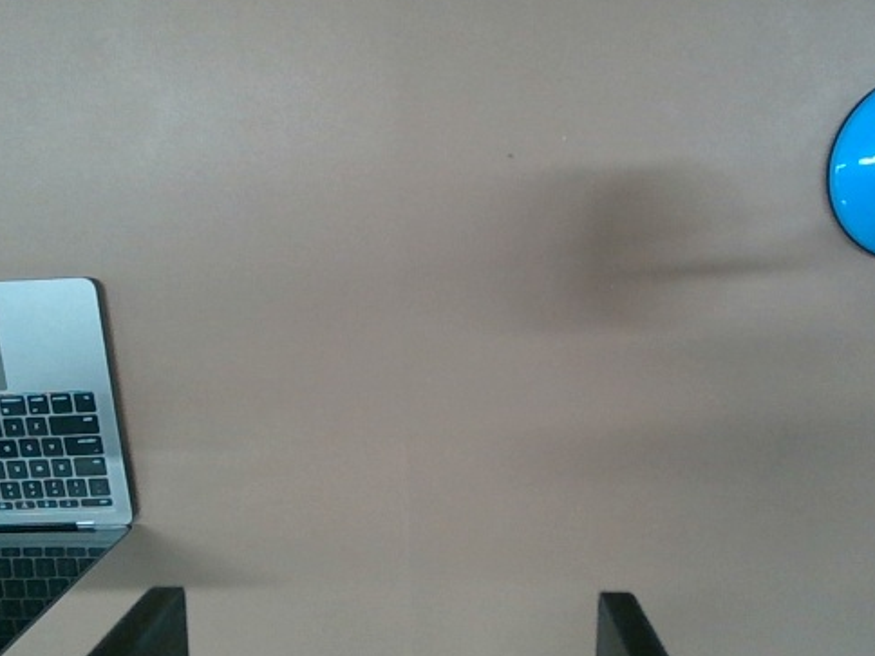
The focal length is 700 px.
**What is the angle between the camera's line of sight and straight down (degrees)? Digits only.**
11

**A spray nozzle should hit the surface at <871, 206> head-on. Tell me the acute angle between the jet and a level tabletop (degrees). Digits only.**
35

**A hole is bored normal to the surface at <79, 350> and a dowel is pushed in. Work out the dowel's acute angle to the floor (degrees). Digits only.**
90

